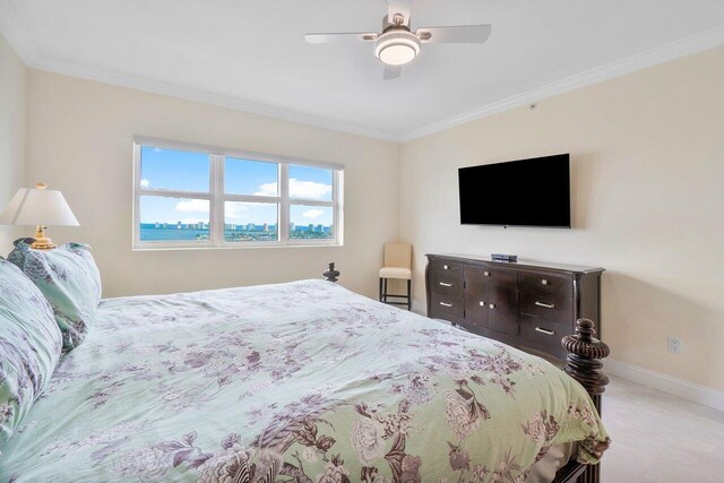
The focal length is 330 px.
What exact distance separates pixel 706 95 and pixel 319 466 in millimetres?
3367

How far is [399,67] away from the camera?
2.34 m

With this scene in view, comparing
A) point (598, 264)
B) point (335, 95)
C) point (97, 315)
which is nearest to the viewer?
point (97, 315)

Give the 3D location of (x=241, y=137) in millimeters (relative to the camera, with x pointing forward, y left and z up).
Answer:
(3660, 1345, 1161)

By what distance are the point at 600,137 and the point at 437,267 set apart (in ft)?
6.35

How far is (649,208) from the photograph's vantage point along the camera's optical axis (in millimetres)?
2576

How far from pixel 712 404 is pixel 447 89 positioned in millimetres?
3213

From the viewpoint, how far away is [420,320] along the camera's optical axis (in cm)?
166

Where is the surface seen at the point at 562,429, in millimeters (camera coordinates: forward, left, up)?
(1055, -646, -604)

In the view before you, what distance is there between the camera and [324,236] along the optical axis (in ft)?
14.4

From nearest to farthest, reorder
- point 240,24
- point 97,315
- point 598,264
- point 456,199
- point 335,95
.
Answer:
point 97,315, point 240,24, point 598,264, point 335,95, point 456,199

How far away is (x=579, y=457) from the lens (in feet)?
3.73

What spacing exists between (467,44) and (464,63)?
0.29 meters

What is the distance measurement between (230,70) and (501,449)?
10.7 feet

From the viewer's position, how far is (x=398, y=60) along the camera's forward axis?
6.51ft

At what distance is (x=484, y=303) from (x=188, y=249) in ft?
10.0

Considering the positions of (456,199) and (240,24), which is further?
(456,199)

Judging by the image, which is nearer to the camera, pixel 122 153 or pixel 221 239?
pixel 122 153

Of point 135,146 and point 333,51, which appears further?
point 135,146

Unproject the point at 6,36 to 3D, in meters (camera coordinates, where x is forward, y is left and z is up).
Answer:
(2.27, 2.46, 1.42)

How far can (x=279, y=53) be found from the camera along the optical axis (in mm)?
2598

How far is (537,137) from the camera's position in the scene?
10.8ft

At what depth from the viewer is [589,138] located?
2912 mm
